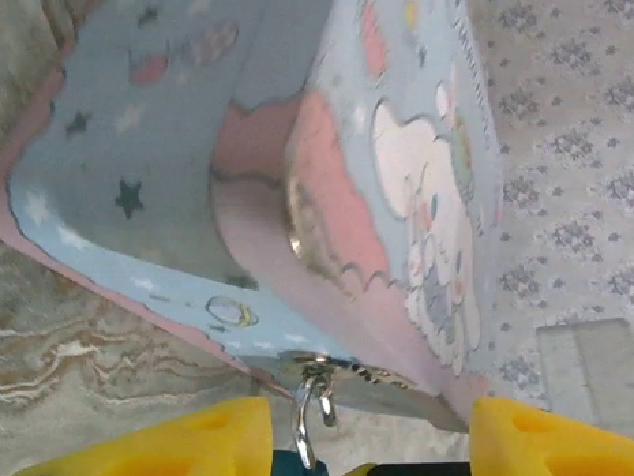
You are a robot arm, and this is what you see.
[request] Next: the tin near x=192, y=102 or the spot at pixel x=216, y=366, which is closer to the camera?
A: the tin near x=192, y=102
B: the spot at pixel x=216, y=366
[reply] A
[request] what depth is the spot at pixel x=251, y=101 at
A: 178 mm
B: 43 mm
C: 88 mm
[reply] C
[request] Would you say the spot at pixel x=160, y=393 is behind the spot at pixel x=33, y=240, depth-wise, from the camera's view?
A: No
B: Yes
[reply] B
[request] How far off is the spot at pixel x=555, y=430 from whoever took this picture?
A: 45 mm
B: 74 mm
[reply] B
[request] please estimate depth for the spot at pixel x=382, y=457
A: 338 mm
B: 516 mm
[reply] A
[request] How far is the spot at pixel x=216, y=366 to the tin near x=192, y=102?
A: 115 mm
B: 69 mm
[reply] A
